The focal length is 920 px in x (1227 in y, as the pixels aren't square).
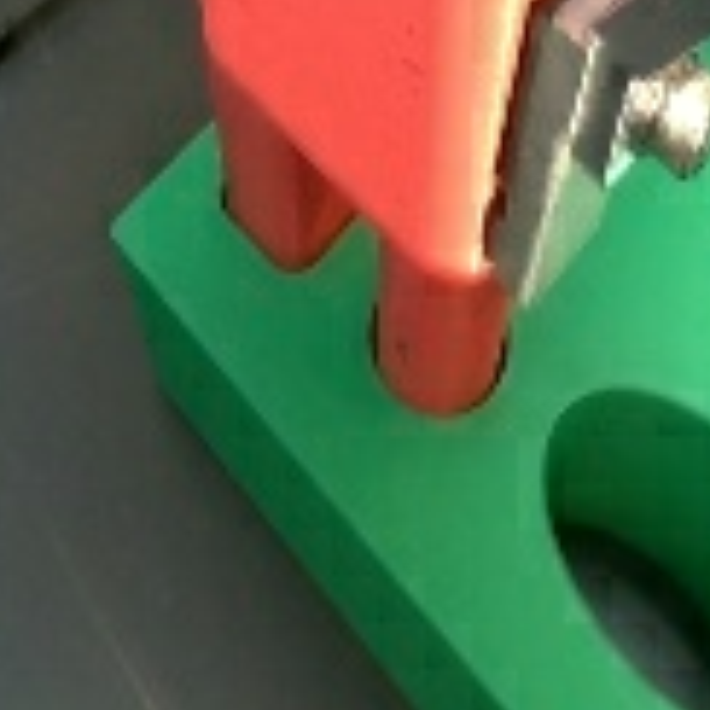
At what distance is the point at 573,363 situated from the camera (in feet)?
0.56

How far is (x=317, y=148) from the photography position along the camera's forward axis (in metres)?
0.15

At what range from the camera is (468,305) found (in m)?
0.15

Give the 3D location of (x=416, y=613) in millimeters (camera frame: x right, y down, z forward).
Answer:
(10, 32, 156)

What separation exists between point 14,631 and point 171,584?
35 mm

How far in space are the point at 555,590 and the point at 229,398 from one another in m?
0.07

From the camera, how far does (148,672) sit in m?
0.20

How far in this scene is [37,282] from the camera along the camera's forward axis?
239mm

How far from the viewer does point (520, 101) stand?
116 mm

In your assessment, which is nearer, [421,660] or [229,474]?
[421,660]

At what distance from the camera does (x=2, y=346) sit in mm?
232

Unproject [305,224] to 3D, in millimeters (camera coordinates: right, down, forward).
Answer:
(-9, -19, 173)

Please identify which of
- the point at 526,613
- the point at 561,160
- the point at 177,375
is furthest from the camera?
the point at 177,375

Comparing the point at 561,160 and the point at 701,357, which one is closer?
the point at 561,160

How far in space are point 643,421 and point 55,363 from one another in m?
0.14

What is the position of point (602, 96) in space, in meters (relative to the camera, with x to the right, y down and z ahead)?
(0.029, -0.023, 0.106)

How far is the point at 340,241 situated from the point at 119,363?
0.08m

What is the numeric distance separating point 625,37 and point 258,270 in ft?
0.31

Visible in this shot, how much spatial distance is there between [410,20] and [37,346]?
15.0cm

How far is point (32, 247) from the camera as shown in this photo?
243mm

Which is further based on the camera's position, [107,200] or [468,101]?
[107,200]

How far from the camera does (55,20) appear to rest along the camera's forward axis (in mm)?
276

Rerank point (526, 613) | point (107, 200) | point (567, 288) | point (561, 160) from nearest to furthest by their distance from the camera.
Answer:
1. point (561, 160)
2. point (526, 613)
3. point (567, 288)
4. point (107, 200)
